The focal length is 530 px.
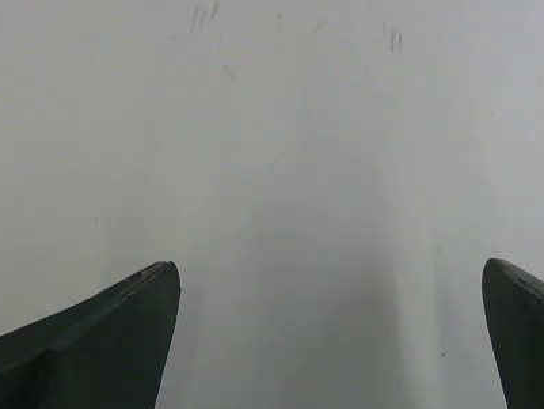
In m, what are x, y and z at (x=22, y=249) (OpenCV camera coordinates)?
(-0.097, 0.018, 0.216)

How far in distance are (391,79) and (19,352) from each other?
0.20m

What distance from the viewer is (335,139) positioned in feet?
0.74

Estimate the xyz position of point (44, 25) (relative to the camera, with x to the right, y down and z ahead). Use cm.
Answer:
(-11.1, -8.8, 27.0)

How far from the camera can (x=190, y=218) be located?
216 millimetres

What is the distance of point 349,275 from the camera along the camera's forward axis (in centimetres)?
19.9

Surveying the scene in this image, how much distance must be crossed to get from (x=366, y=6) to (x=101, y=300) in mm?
205

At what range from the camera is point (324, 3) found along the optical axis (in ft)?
0.86

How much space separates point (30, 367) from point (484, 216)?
173 millimetres

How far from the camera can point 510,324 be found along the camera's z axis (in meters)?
0.12

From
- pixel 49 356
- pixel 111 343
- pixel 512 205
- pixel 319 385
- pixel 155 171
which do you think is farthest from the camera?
pixel 155 171

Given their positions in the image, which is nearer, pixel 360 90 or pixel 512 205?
pixel 512 205

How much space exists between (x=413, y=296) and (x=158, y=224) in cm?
10.3

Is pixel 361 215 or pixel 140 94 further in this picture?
pixel 140 94

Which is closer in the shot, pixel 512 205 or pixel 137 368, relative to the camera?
pixel 137 368

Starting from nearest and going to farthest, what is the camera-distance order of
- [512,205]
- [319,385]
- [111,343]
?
[111,343], [319,385], [512,205]

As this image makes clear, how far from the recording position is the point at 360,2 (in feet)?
0.86

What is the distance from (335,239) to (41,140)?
13.5 cm

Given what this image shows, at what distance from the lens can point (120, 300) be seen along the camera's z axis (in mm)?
115

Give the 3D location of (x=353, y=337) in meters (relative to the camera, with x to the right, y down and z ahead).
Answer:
(0.029, 0.048, 0.189)

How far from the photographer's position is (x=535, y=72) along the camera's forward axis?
0.767 feet

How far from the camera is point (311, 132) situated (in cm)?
22.9
